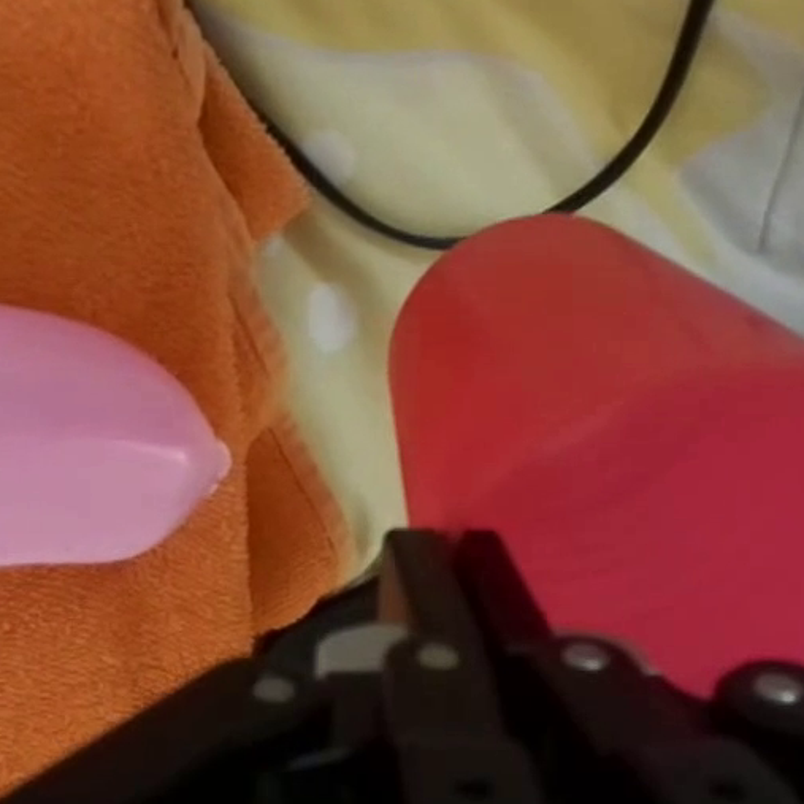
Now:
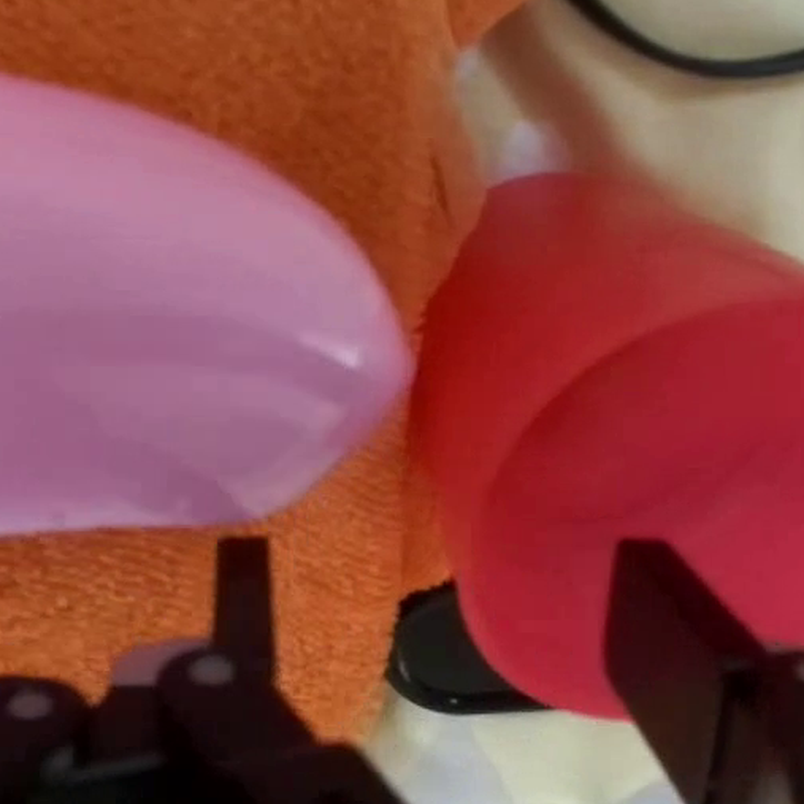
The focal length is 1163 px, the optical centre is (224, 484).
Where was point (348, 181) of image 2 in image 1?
[179, 341]
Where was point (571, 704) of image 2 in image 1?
hidden
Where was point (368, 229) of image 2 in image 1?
[195, 369]
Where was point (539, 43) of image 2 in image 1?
[322, 232]
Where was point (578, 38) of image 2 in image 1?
[348, 228]
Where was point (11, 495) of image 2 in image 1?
out of view
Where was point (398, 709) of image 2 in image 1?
hidden
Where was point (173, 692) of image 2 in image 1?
on the gripper
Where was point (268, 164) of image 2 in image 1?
[126, 333]
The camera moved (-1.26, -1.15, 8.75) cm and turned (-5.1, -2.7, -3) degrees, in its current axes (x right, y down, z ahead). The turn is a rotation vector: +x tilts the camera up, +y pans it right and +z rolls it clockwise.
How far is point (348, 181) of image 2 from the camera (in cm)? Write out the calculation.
In image 1: (179, 341)
Lens distortion: small
With the camera's turn undone = (179, 341) rotated by (5.1, 2.7, 3) degrees = (244, 234)
Disparity in x = 244 - 348 = -104 px
Pixels from centre = 244 - 224 = 20 px
Depth = (focal length * move right - pixels from centre * move ahead) / disparity = (1163 * (-1.26) - 20 * 8.75) / (-104) = (-1465.38 - 175) / (-104) = -1640.38 / (-104) = 15.8 cm
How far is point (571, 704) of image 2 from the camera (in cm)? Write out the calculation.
In image 1: hidden, so can't triangulate
Estimated depth ~ 18.6 cm
